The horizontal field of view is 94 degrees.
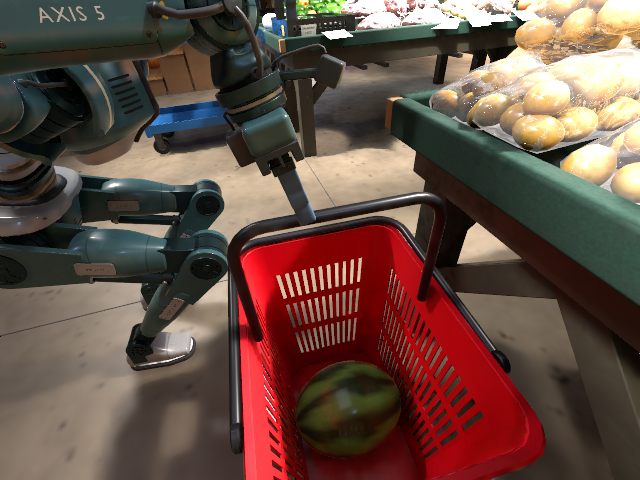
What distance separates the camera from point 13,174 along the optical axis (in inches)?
22.16

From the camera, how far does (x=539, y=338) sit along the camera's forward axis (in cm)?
96.2

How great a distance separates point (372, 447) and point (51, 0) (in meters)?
0.820

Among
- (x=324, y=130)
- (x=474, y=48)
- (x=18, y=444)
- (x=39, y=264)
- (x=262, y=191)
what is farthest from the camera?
(x=324, y=130)

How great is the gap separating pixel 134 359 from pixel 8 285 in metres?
0.392

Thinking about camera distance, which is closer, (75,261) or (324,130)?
(75,261)

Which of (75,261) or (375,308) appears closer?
(75,261)

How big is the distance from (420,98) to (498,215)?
0.955ft

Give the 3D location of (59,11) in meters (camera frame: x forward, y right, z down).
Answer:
(0.201, -0.174, -0.153)

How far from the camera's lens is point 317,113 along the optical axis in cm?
292.8

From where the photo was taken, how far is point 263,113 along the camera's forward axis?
0.293 meters

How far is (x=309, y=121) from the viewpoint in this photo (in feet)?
6.532

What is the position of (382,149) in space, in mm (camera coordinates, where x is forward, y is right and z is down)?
(2176, 453, -656)

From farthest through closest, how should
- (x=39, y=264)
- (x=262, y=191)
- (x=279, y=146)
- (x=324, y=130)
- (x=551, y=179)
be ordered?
(x=324, y=130) → (x=262, y=191) → (x=39, y=264) → (x=551, y=179) → (x=279, y=146)

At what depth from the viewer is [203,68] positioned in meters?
3.849

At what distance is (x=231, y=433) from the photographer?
38.3 cm

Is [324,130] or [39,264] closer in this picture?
[39,264]

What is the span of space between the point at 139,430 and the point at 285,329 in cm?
48.4

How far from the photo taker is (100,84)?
0.461 metres

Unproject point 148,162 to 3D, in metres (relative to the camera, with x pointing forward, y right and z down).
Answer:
(2.236, -1.277, -0.577)

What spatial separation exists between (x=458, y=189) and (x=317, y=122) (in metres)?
2.360

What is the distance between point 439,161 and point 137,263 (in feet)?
2.220

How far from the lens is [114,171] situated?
214.5cm
